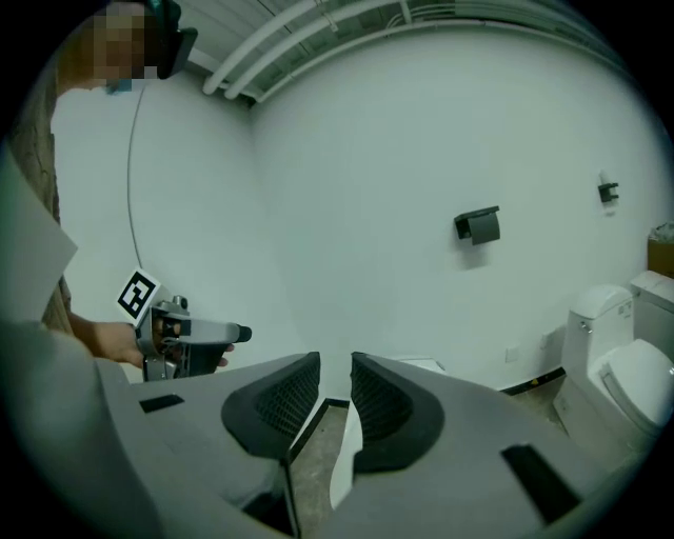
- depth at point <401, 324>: 30.3 inches
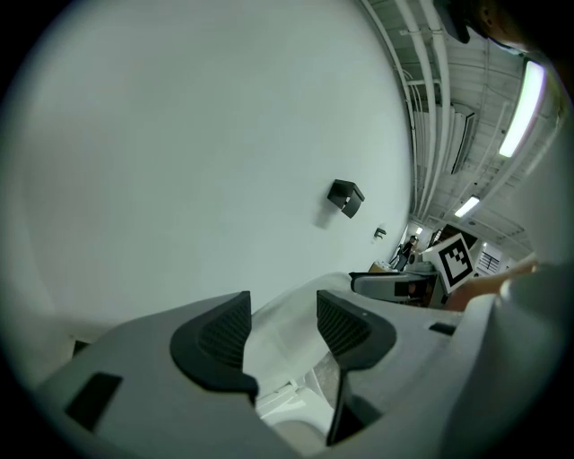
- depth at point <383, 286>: 5.8 inches
